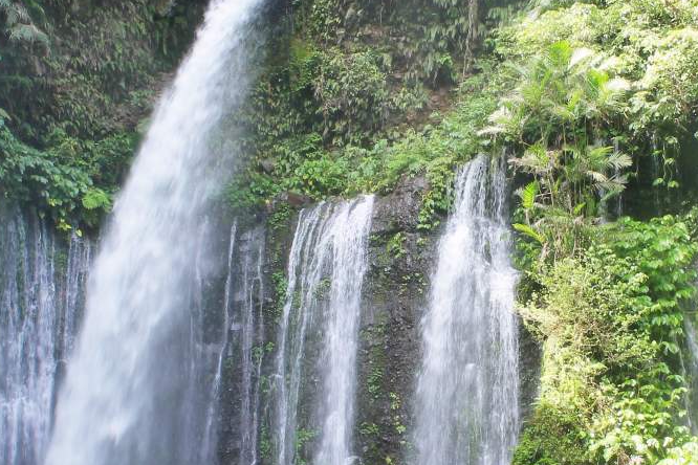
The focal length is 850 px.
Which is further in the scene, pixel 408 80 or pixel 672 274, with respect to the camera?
pixel 408 80

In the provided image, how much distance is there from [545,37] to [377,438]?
6.28m

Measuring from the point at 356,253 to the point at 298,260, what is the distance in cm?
110

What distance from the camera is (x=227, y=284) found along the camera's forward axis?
13.8 m

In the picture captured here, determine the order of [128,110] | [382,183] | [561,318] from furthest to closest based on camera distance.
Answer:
1. [128,110]
2. [382,183]
3. [561,318]

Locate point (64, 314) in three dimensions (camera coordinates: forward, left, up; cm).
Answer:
(1439, 461, -135)

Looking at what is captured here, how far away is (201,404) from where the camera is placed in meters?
13.1

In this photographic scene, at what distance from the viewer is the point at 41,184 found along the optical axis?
1435 centimetres

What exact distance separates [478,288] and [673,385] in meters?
2.84

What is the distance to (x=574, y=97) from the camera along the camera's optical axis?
1098cm

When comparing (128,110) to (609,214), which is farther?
(128,110)

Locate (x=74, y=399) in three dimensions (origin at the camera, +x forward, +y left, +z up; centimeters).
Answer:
(1373, 425, -262)

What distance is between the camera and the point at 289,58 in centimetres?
1628

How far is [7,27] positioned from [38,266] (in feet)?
12.9

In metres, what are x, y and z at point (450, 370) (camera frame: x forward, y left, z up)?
(10.96, -1.33, -1.80)

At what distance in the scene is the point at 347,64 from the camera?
1558 cm

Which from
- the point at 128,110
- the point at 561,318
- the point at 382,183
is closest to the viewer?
the point at 561,318

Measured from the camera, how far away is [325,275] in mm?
12524

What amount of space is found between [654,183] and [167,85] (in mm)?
9536

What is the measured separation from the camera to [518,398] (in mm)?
10333

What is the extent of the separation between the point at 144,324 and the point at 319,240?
10.9ft

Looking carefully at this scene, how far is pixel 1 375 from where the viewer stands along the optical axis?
13.6 metres

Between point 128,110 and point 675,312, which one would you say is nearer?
point 675,312
